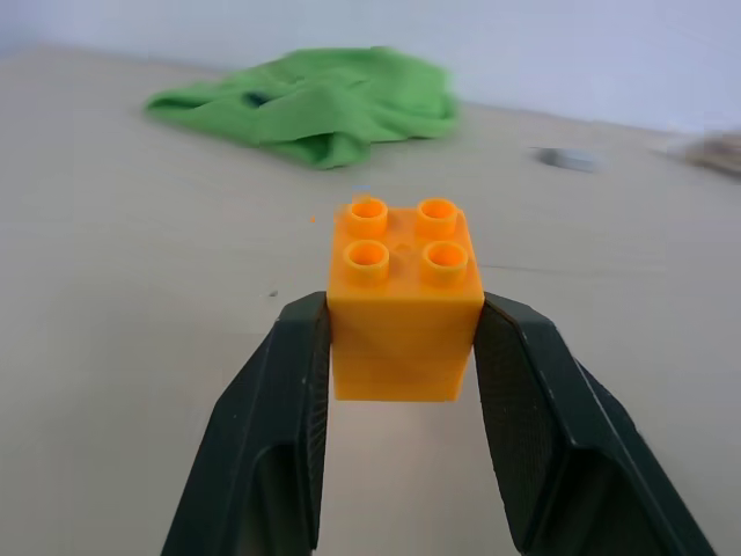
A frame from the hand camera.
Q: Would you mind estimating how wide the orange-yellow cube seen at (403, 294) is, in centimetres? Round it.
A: Around 3cm across.
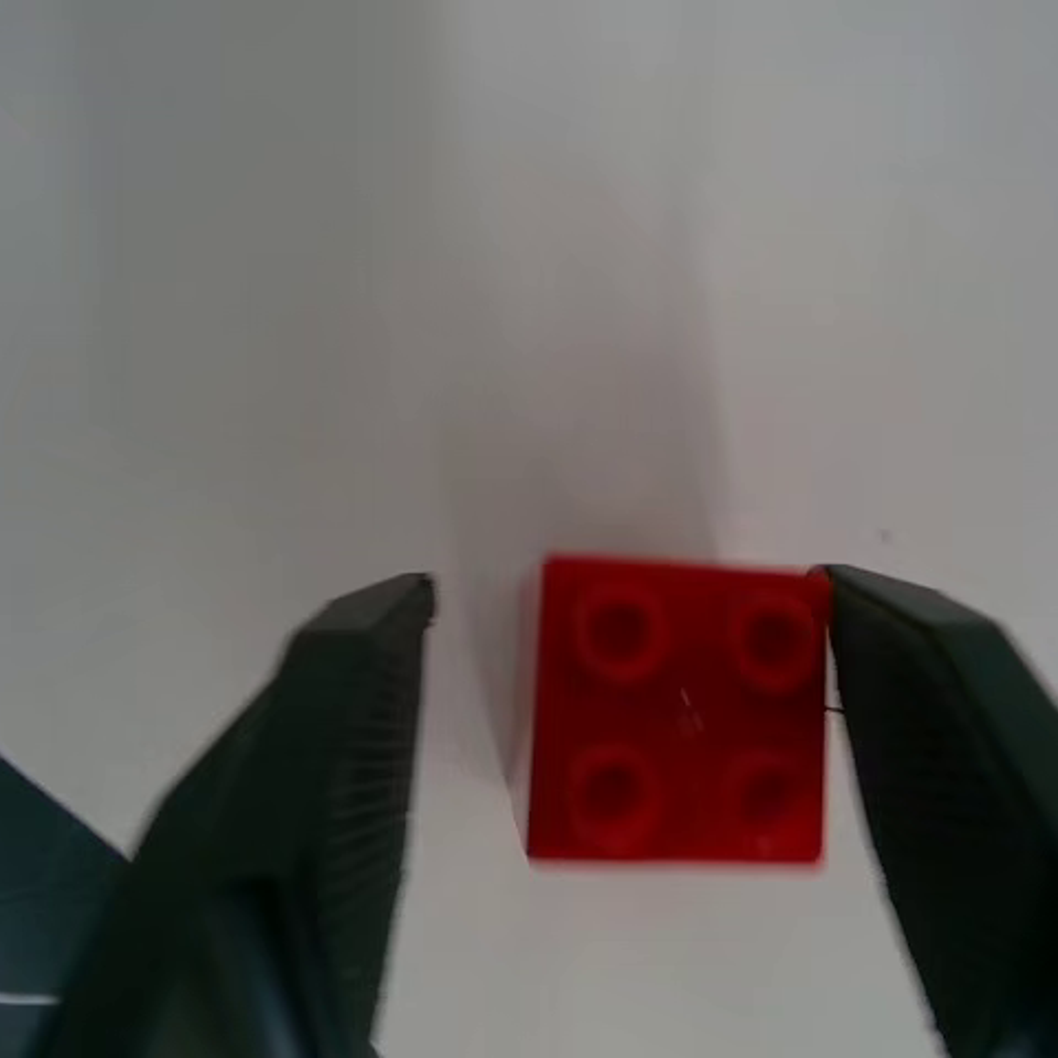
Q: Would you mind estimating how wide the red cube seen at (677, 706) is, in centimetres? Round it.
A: Around 3cm across.
